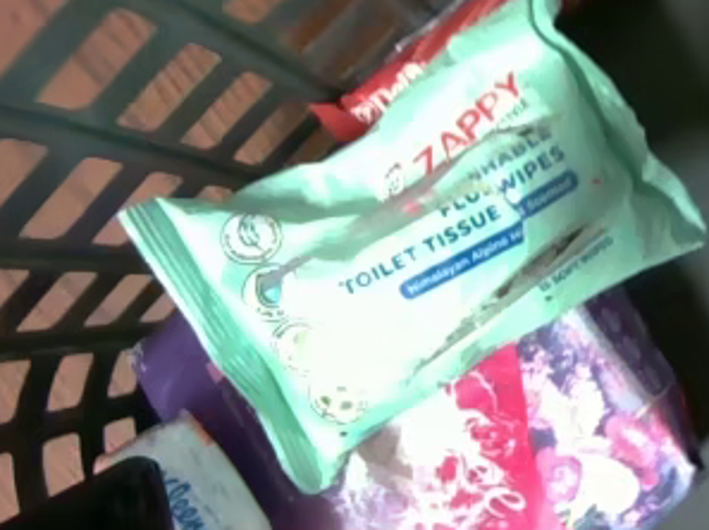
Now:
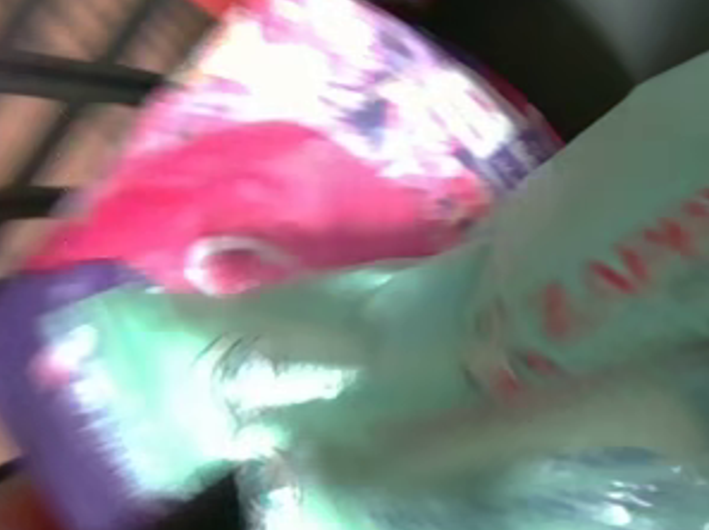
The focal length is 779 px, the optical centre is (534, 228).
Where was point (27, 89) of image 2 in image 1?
[226, 185]
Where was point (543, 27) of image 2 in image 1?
hidden
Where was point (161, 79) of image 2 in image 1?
hidden
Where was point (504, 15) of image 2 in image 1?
hidden
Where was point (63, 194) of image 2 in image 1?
hidden
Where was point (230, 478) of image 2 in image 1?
on the gripper
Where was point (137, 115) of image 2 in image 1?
hidden
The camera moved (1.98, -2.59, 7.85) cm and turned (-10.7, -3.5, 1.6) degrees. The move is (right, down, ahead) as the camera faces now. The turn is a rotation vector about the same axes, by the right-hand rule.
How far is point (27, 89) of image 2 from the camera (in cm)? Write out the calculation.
Match in image 1: (226, 185)
Lens distortion: too large to triangulate
Estimated depth ≈ 14.7 cm
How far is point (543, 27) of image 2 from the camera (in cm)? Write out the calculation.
Match in image 1: hidden, so can't triangulate
Estimated depth ≈ 17.5 cm
